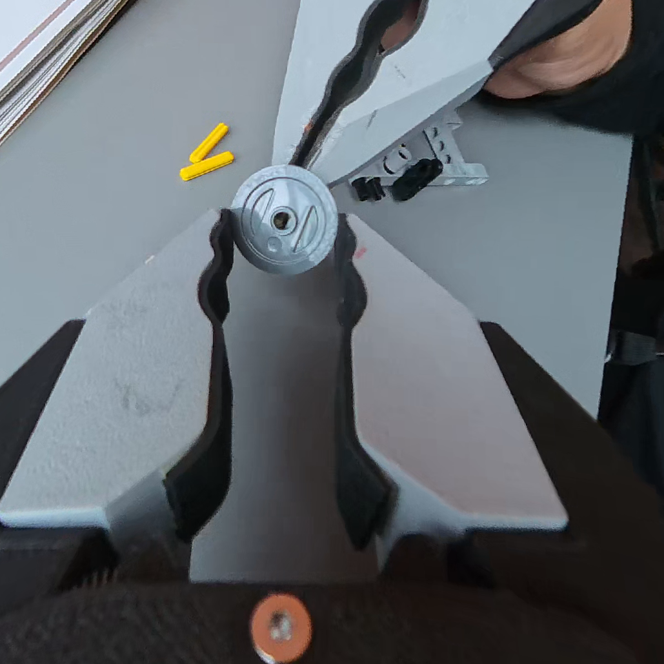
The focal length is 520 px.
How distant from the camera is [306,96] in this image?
0.137 metres

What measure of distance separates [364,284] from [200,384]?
0.127 ft

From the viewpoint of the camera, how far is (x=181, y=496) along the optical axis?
2.79 inches

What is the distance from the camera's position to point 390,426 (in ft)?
0.256

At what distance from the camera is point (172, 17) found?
20.9 centimetres

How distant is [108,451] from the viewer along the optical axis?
0.071 m

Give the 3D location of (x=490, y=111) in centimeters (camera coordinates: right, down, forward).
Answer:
(8.7, -12.4, 28.5)

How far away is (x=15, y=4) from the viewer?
0.538ft

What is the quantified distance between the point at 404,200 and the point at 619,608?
194 mm

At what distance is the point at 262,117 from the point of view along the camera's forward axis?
0.214 m

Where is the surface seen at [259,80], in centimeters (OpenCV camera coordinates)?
(-3.3, -11.4, 21.9)

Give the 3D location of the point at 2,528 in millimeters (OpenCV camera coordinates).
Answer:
(-40, 23, 63)

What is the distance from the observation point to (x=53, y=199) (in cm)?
16.4

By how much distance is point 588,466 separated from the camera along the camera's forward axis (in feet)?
0.247
